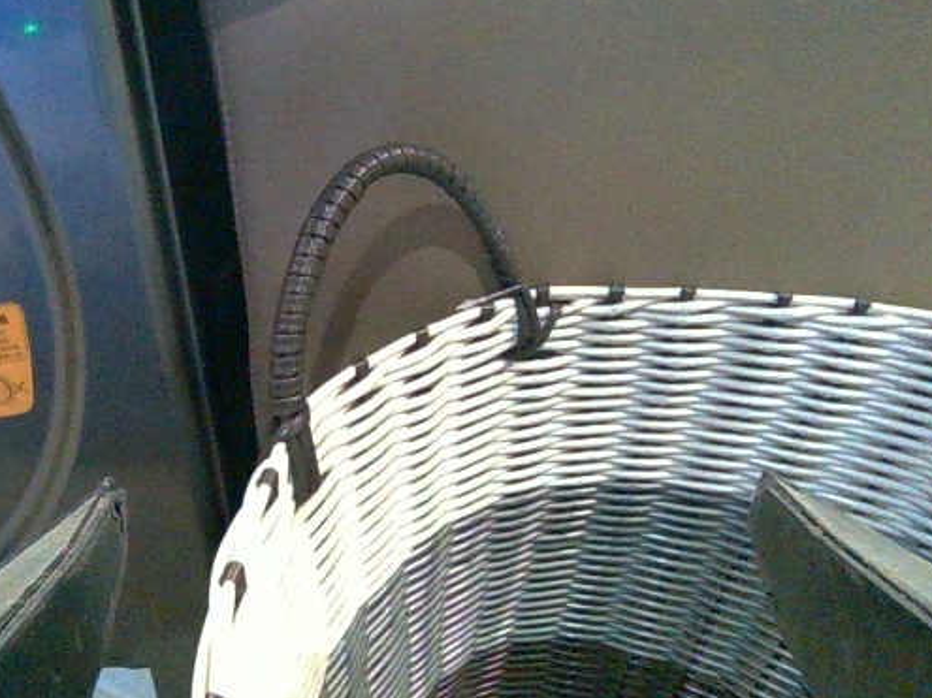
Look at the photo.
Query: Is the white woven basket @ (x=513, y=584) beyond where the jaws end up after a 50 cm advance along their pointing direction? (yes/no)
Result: no
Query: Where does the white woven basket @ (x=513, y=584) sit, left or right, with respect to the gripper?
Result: right
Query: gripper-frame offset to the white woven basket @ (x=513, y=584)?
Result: right 8.3 cm, down 27.9 cm and forward 23.1 cm
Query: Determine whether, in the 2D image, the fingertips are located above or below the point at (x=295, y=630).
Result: above
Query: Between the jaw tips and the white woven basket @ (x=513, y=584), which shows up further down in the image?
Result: the white woven basket @ (x=513, y=584)
